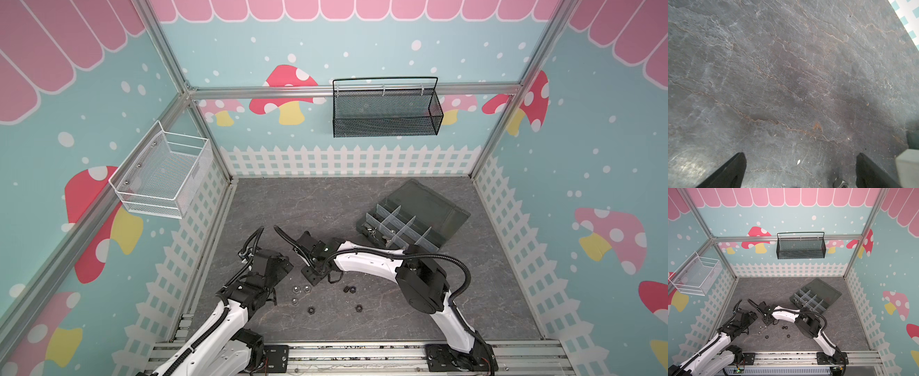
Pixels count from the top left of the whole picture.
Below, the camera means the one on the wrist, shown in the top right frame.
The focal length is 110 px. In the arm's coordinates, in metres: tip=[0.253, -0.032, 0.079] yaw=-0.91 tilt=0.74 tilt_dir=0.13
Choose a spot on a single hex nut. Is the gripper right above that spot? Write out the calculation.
Single hex nut: pixel (842, 187)
Going straight down, the gripper lands at: (776, 142)
Offset right in the picture ≈ 0.111 m
Offset up in the picture ≈ -0.076 m
Picture right, in the arm's axes = (cos(yaw), sin(yaw)) = (cos(-0.91), sin(-0.91)) = (0.614, -0.790)
Picture up, in the arm's axes = (-sin(yaw), cos(yaw)) = (0.790, 0.614)
Move = offset right · picture right + offset up · picture up = 0.111 · (0.614, -0.790) + (-0.076) · (0.790, 0.614) = (0.008, -0.134) m
Target = tip + move = (0.253, -0.032) + (0.008, -0.134) = (0.261, -0.166) m
Length of the move = √(0.008² + (-0.134)²) = 0.134 m
Lined up (within 0.02 m)? 0.134 ≥ 0.02, so no
